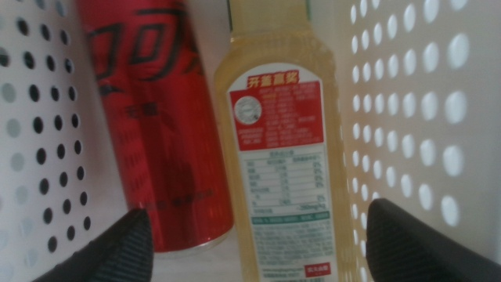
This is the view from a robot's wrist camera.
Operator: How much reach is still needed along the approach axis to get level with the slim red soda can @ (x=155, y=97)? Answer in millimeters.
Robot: 70mm
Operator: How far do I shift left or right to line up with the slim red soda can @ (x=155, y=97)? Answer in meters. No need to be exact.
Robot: left: 0.05m
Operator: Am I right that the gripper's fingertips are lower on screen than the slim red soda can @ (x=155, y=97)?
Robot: yes
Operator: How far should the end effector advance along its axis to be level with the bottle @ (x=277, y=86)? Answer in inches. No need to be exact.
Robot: 2in
